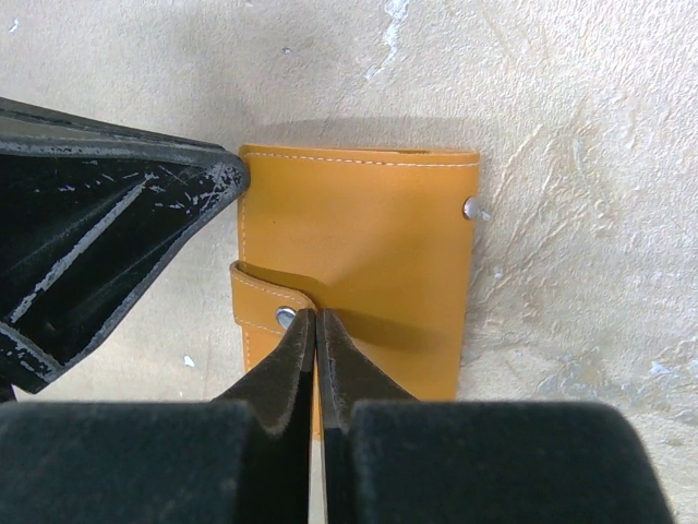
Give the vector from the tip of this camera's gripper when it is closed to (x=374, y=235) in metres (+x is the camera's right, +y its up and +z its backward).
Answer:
(0.018, 0.026, 0.008)

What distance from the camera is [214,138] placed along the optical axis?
0.167 metres

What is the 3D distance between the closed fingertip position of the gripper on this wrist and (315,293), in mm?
10

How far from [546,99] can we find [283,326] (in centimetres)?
10.5

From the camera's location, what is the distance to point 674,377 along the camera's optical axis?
147mm

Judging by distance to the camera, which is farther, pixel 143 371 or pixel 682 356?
pixel 143 371

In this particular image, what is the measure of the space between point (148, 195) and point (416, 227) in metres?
0.076

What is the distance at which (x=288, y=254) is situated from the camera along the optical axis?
0.511 feet

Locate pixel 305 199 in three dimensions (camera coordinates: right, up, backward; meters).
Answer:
(-0.014, 0.019, -0.146)

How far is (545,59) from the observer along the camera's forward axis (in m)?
0.128

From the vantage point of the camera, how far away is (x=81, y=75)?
0.573 feet

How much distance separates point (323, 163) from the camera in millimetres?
140

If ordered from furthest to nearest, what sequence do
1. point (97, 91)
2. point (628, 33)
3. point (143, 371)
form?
point (143, 371) → point (97, 91) → point (628, 33)

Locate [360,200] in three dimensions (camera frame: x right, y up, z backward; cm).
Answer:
(0.3, 1.8, -13.9)

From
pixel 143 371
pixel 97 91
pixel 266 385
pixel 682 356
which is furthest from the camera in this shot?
pixel 143 371

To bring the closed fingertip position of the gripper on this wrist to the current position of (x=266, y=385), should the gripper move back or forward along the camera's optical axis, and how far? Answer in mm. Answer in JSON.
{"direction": "back", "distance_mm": 64}

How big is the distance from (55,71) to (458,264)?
16.9cm

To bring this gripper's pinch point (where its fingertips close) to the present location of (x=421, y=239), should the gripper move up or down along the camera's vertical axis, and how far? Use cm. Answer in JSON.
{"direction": "up", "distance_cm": 2.4}

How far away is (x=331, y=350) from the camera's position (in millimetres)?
105

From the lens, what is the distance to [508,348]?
16.1cm

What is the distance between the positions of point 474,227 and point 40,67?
0.176 meters

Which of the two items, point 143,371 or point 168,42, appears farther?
point 143,371

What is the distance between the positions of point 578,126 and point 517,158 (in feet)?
0.056

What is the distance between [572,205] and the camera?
0.455ft

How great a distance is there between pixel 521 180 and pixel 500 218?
0.50 inches

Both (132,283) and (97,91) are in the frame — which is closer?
(132,283)

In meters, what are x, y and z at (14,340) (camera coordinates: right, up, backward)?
(-0.077, -0.018, -0.104)
